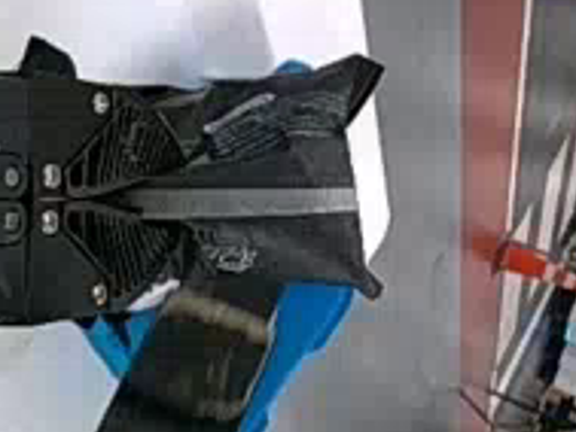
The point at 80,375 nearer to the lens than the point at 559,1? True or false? True
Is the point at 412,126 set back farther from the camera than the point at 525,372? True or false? False
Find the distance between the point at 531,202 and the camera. 16.7 ft
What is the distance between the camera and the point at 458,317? 14.9 ft
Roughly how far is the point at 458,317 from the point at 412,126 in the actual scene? 7.0 ft
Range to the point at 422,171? 10.1 ft
